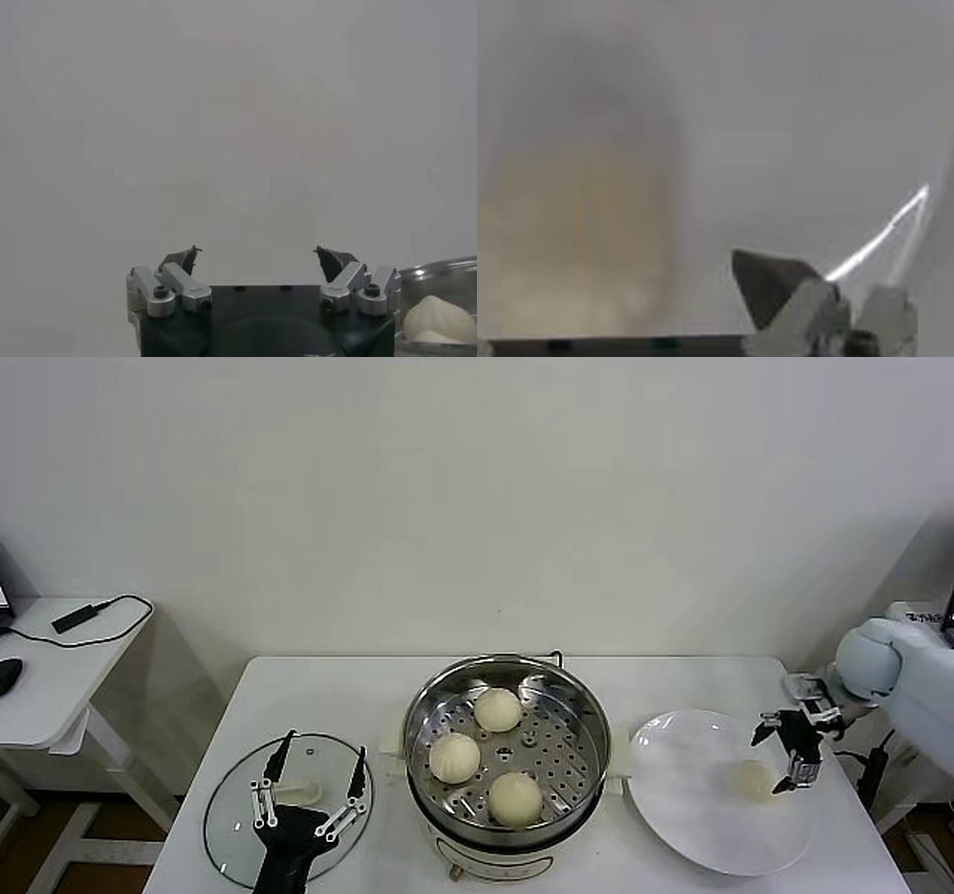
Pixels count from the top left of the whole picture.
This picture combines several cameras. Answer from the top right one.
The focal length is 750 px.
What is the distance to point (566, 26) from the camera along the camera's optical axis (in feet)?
0.931

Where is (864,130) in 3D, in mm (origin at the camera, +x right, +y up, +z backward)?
(59, 20, -319)

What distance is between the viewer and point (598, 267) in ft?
0.966

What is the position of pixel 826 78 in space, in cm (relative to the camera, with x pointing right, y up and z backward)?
(4.3, 4.1, -31.3)

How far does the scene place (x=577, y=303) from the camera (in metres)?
0.293

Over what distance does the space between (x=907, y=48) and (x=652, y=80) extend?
0.347 feet

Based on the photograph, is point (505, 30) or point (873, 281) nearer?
point (505, 30)

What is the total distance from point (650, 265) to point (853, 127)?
0.327 ft

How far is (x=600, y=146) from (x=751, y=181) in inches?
2.48

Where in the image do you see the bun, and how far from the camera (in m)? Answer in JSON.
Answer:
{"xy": [564, 215], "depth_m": 0.290}

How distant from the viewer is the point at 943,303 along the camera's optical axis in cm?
33.6

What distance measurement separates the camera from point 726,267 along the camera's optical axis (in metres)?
0.309

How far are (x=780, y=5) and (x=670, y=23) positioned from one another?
0.046 m

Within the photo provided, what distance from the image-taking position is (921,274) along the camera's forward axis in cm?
33.2

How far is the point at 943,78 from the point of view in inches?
12.76

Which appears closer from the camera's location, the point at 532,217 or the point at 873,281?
the point at 532,217

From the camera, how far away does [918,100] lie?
1.059 feet
